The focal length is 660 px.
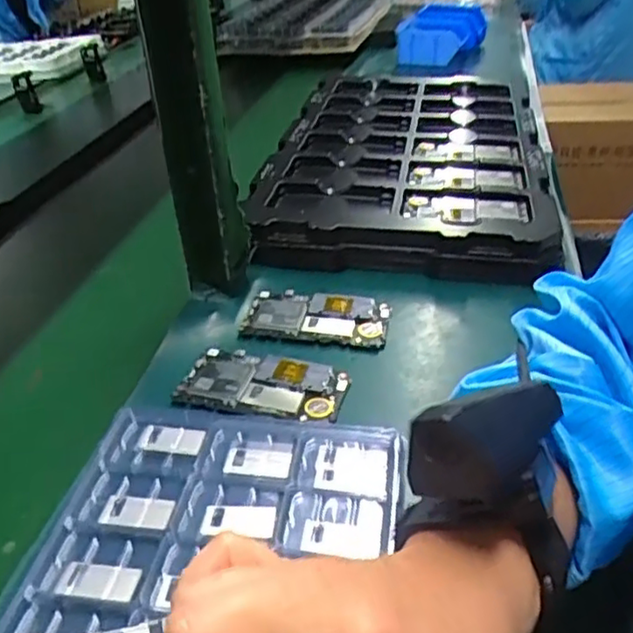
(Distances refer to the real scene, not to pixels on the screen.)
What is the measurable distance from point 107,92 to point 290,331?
1.035 metres

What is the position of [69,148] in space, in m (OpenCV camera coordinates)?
(-0.441, -0.301, 1.171)

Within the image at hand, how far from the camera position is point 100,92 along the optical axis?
1.369 m

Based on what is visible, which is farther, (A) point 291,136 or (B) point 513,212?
(A) point 291,136

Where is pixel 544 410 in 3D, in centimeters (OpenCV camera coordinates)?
(8.8, 3.6, 25.3)

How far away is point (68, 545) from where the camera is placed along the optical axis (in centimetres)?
39.4

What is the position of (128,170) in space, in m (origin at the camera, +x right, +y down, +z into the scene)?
(-0.270, -0.208, 0.939)

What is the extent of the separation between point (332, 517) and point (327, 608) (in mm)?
222

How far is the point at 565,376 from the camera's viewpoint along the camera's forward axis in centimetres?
29.2

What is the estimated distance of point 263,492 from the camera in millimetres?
415

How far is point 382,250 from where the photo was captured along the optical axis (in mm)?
619

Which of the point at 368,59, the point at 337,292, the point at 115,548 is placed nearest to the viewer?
the point at 115,548

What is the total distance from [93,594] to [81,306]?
0.348 m

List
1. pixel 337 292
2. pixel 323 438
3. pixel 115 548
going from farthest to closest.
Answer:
pixel 337 292 > pixel 323 438 > pixel 115 548

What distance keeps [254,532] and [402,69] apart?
107.8cm

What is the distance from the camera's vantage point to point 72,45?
1388 millimetres

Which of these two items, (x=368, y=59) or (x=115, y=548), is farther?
(x=368, y=59)

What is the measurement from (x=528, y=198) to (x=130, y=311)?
1.390 feet

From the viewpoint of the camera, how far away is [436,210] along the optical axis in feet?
2.187

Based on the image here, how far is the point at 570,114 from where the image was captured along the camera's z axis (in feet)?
4.330

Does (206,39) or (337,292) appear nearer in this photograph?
(206,39)

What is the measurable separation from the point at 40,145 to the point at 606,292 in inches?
41.68

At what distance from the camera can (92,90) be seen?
136.0 cm
